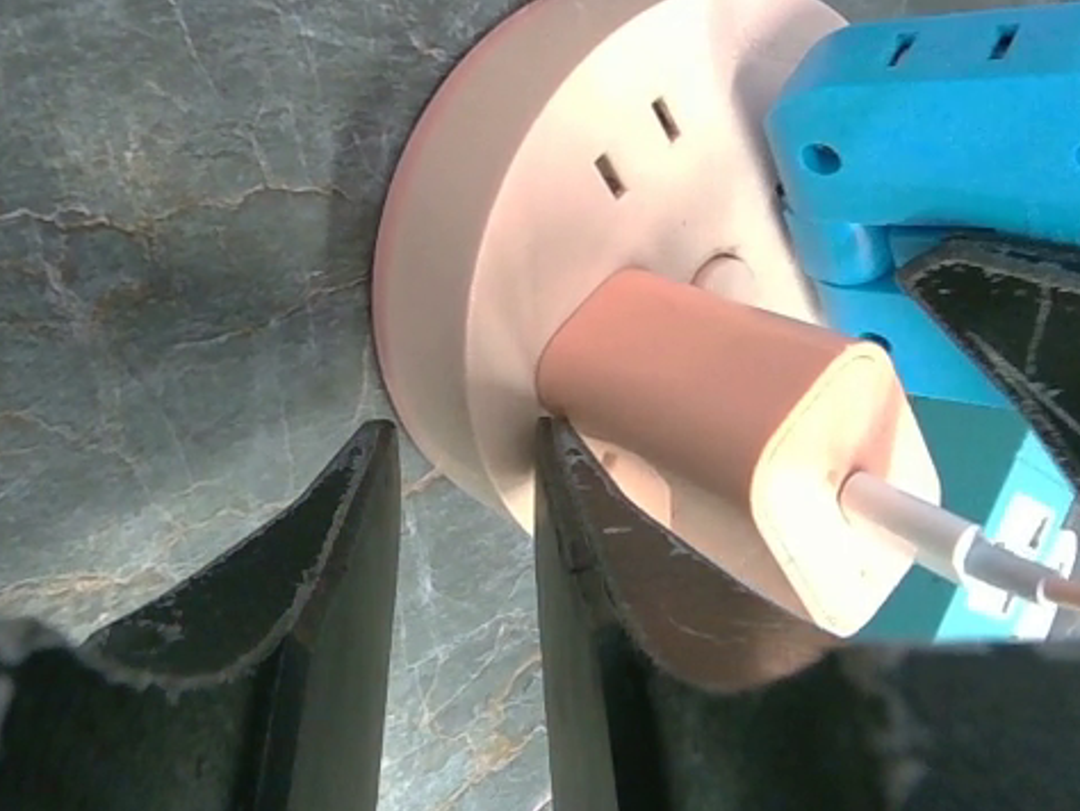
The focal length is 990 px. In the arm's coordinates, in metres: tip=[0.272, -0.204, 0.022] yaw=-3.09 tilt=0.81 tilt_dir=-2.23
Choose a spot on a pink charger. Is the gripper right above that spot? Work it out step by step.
Pink charger: at (723, 402)
Spot straight below the gripper: (460, 444)
Gap right in the image ≈ 0.013 m
Gap up in the image ≈ 0.016 m
Image right, in the arm's axes = (cos(yaw), sin(yaw)) = (cos(-3.09), sin(-3.09)) = (-0.999, -0.052)
Image up, in the arm's axes = (-sin(yaw), cos(yaw)) = (0.052, -0.999)
Move = gap right × image right + gap up × image up = 0.013 × (-0.999, -0.052) + 0.016 × (0.052, -0.999) = (-0.012, -0.017) m
Goal = tip + move = (0.272, -0.204) + (-0.012, -0.017) = (0.260, -0.221) m
Distance to move = √((-0.012)² + (-0.017)²) = 0.021 m
Lined up (within 0.02 m)? 0.021 ≥ 0.02, so no
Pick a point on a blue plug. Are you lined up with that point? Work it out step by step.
Blue plug: at (996, 117)
Spot straight below the gripper: (460, 444)
Gap right in the image ≈ 0.050 m
Gap up in the image ≈ 0.050 m
Image right, in the arm's axes = (cos(yaw), sin(yaw)) = (cos(-3.09), sin(-3.09)) = (-0.999, -0.052)
Image up, in the arm's axes = (-sin(yaw), cos(yaw)) = (0.052, -0.999)
Move = gap right × image right + gap up × image up = 0.050 × (-0.999, -0.052) + 0.050 × (0.052, -0.999) = (-0.047, -0.053) m
Goal = tip + move = (0.272, -0.204) + (-0.047, -0.053) = (0.225, -0.257) m
Distance to move = √((-0.047)² + (-0.053)²) = 0.071 m
Lined up (within 0.02 m)? 0.071 ≥ 0.02, so no
